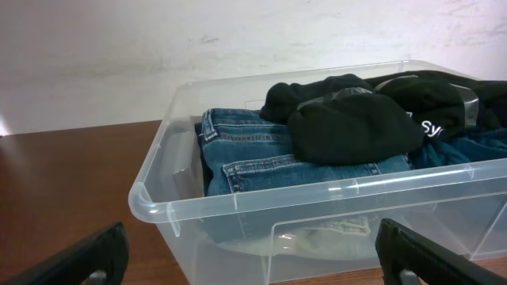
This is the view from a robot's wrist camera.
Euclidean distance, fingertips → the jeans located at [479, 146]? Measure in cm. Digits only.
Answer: 25.0
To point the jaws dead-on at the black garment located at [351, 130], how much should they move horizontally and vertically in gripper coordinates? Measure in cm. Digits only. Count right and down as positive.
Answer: [9.1, 2.2]
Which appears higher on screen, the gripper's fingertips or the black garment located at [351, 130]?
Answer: the black garment located at [351, 130]
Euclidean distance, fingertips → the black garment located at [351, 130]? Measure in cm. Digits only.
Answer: 17.7
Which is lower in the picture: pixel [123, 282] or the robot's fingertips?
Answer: pixel [123, 282]
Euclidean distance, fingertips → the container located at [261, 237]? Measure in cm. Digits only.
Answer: 12.0
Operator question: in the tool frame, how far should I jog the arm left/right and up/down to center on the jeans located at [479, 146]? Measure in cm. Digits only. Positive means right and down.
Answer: [20.6, 3.3]
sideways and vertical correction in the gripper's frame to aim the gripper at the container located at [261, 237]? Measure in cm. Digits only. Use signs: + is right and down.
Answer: [0.7, 8.7]
